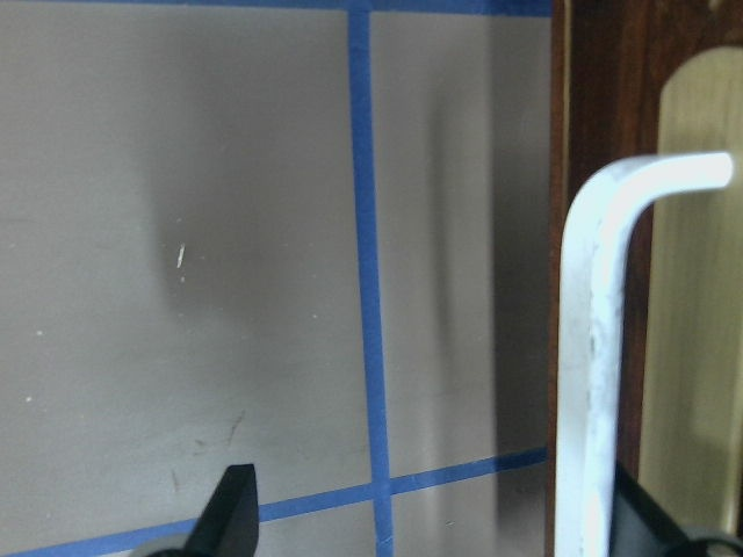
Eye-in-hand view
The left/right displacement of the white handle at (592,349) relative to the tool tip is 0.036 m right.
